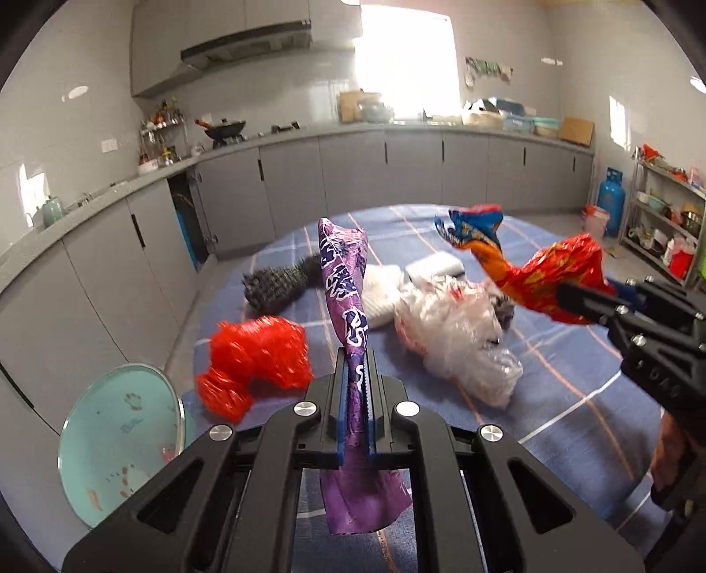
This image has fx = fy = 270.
Depth to the spot at (471, 188), please. Reply in plain English.

The spot at (471, 188) is at a depth of 6.1 feet.

what depth is the spot at (483, 73) at
Reply in plain English.

The spot at (483, 73) has a depth from the camera of 5.8 feet.

Depth reading at the spot at (154, 326)? Reply in plain English.

The spot at (154, 326) is at a depth of 2.9 feet.

whats closer to the camera the spot at (306, 98) or the spot at (213, 186)
Reply in plain English.

Depth-wise, of the spot at (306, 98) and the spot at (213, 186), the nearer is the spot at (213, 186).

Along the viewing direction, how far away is the spot at (486, 304)? Reply in plain English.

The spot at (486, 304) lies at roughly 0.6 feet from the camera.

For this image, determine the depth of the spot at (455, 393). Reply in plain English.

The camera sees the spot at (455, 393) at a depth of 0.6 feet.

Work out how far the spot at (455, 393) is from the spot at (471, 188). Reply in plain English.

Taking depth into account, the spot at (455, 393) and the spot at (471, 188) are 6.8 feet apart.

